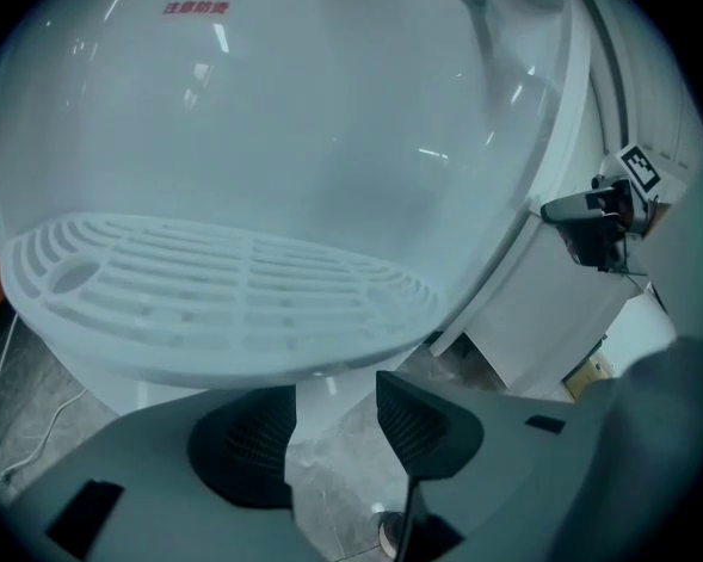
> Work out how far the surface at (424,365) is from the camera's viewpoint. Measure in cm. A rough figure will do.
70 cm.
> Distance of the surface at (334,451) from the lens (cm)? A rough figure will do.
38 cm.
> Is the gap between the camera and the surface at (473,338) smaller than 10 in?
No.
